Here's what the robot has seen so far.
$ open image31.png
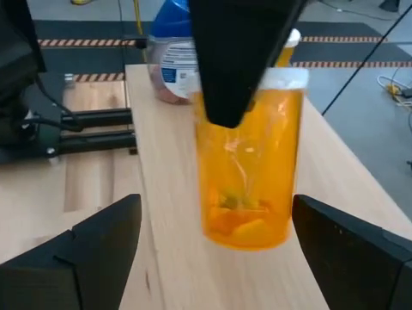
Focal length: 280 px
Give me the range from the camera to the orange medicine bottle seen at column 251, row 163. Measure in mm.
Maybe 111 mm.
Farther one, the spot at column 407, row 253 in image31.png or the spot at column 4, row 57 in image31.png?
The farther one is the spot at column 4, row 57 in image31.png.
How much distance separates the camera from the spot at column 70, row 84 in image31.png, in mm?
The depth is 513 mm.
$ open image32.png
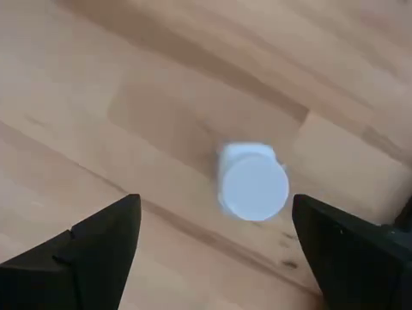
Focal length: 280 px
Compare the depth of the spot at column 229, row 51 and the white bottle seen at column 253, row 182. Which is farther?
It's the spot at column 229, row 51.
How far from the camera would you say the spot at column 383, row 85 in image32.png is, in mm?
245 mm, roughly.
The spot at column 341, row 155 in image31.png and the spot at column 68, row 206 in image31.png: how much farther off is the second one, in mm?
Roughly 88 mm farther from the camera.
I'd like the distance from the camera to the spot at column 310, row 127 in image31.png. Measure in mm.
The spot at column 310, row 127 in image31.png sits about 286 mm away.
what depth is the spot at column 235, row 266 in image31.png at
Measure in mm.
177 mm or so.
